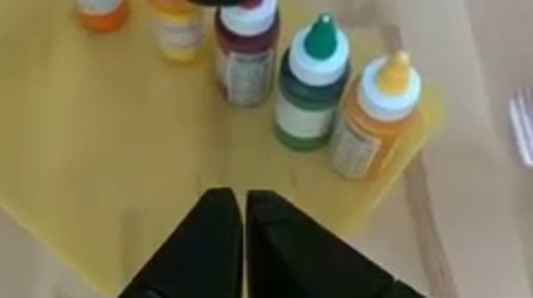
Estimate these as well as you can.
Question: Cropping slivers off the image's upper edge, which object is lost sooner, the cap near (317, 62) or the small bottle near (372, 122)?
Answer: the cap

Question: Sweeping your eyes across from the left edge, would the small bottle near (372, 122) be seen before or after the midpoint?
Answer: after

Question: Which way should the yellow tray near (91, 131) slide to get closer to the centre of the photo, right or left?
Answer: right

